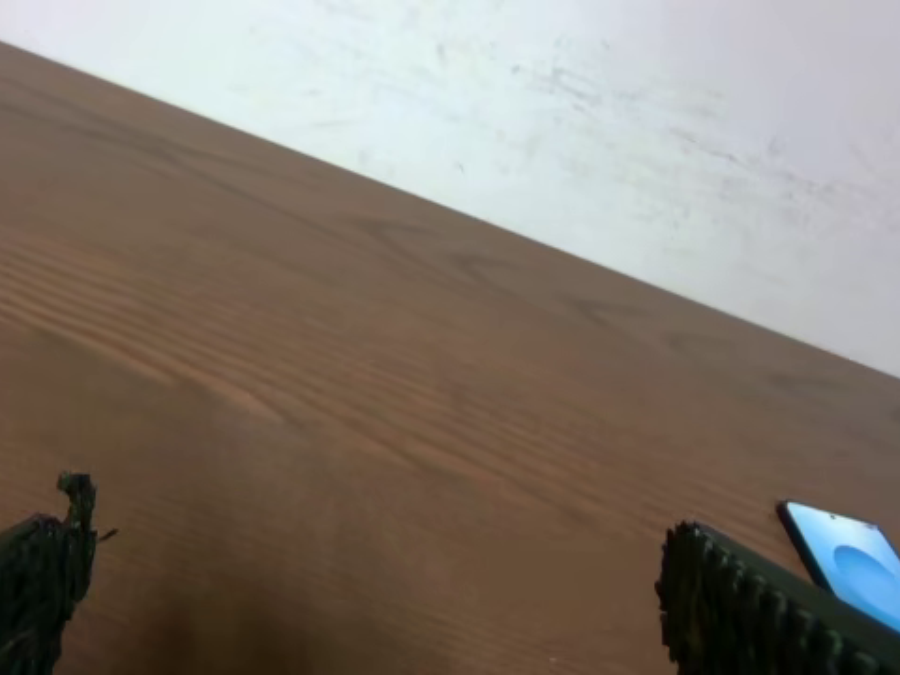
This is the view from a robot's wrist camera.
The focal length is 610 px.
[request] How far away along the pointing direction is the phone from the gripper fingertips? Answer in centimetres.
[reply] roughly 19.4 centimetres
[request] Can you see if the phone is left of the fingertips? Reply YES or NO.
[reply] NO
